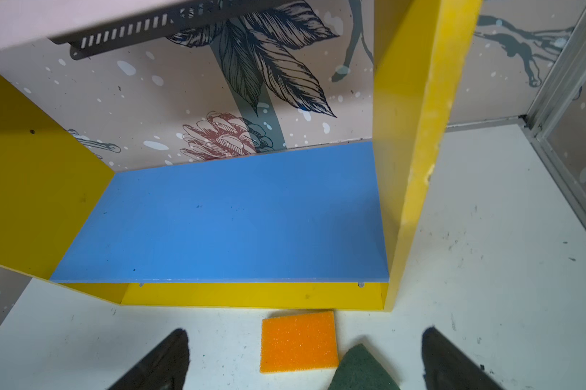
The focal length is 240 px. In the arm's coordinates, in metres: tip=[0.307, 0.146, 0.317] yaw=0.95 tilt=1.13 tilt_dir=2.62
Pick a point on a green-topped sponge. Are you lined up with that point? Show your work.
Green-topped sponge: at (362, 385)
Going straight down, the gripper lands at: (348, 385)
Error right in the picture ≈ 0.018 m
Error up in the picture ≈ -0.001 m
Picture right, in the arm's axes = (cos(yaw), sin(yaw)) = (cos(0.95), sin(0.95)) = (0.582, 0.813)
Picture up, in the arm's axes = (-sin(yaw), cos(yaw)) = (-0.813, 0.582)
Move = error right × picture right + error up × picture up = 0.018 × (0.582, 0.813) + (-0.001) × (-0.813, 0.582) = (0.011, 0.014) m
New position = tip + move = (0.307, 0.146) + (0.011, 0.014) = (0.318, 0.160) m
Length of the move = √(0.011² + 0.014²) = 0.018 m
Lined up (within 0.02 m)? 0.018 < 0.02, so yes
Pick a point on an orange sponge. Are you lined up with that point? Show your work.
Orange sponge: at (297, 338)
Going straight down, the gripper lands at: (348, 385)
Error right in the picture ≈ -0.070 m
Error up in the picture ≈ 0.052 m
Picture right, in the arm's axes = (cos(yaw), sin(yaw)) = (cos(0.95), sin(0.95)) = (0.582, 0.813)
Picture up, in the arm's axes = (-sin(yaw), cos(yaw)) = (-0.813, 0.582)
Move = error right × picture right + error up × picture up = -0.070 × (0.582, 0.813) + 0.052 × (-0.813, 0.582) = (-0.083, -0.027) m
New position = tip + move = (0.307, 0.146) + (-0.083, -0.027) = (0.224, 0.119) m
Length of the move = √((-0.083)² + (-0.027)²) = 0.087 m
Lined up (within 0.02 m)? 0.087 ≥ 0.02, so no
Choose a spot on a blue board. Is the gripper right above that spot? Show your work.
Blue board: at (276, 216)
Going straight down, the gripper lands at: (348, 385)
Error right in the picture ≈ -0.075 m
Error up in the picture ≈ 0.172 m
Picture right, in the arm's axes = (cos(yaw), sin(yaw)) = (cos(0.95), sin(0.95)) = (0.582, 0.813)
Picture up, in the arm's axes = (-sin(yaw), cos(yaw)) = (-0.813, 0.582)
Move = error right × picture right + error up × picture up = -0.075 × (0.582, 0.813) + 0.172 × (-0.813, 0.582) = (-0.183, 0.039) m
New position = tip + move = (0.307, 0.146) + (-0.183, 0.039) = (0.124, 0.185) m
Length of the move = √((-0.183)² + 0.039²) = 0.187 m
Lined up (within 0.02 m)? 0.187 ≥ 0.02, so no
